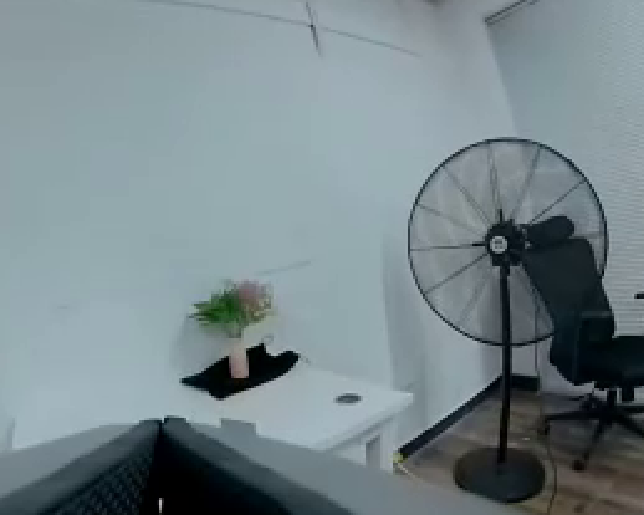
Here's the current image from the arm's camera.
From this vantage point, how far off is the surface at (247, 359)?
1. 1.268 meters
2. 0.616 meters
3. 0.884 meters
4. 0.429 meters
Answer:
1.
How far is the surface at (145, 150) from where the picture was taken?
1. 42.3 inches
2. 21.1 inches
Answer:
1.
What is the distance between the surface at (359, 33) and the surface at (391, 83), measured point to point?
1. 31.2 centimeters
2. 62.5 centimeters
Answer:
1.
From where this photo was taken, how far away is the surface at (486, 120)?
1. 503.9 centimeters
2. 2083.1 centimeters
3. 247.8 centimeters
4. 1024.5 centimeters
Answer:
3.
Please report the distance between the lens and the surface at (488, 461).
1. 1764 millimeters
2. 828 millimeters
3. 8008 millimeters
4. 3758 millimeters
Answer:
1.
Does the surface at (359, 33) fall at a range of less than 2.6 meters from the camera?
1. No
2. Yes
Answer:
2.
